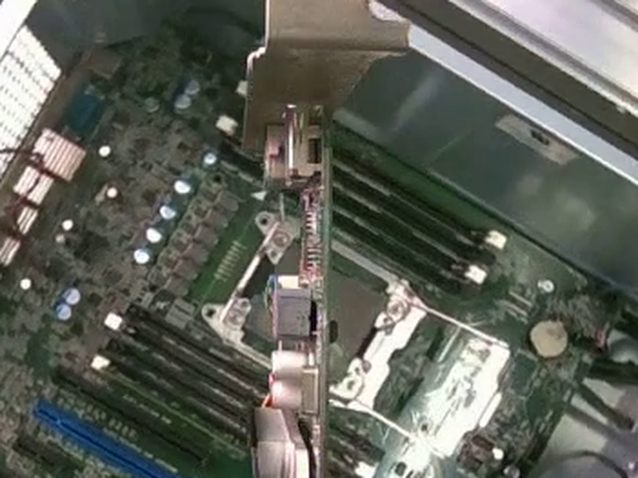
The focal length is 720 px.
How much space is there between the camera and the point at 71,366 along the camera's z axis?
1.176ft

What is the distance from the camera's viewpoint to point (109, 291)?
1.196ft

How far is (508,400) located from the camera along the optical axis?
381mm

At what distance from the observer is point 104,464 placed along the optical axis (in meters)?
0.356

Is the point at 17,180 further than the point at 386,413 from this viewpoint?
No

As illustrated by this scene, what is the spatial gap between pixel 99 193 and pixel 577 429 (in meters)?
0.287

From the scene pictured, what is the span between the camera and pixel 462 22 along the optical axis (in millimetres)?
239

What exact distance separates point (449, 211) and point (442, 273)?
0.106ft

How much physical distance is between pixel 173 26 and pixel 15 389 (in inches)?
8.10

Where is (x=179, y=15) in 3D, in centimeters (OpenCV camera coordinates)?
(-6.8, -10.7, 35.1)

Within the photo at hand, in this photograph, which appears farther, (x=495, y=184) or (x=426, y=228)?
(x=426, y=228)

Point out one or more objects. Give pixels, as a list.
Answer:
- motherboard (471,384)
- gpu (289,353)

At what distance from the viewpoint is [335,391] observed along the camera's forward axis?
369 millimetres

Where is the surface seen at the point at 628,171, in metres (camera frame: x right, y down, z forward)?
(0.099, -0.021, 0.243)

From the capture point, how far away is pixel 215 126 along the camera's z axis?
1.210ft

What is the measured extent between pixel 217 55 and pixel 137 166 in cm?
7.1

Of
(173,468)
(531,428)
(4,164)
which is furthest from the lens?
(531,428)

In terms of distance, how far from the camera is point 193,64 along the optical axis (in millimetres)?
381
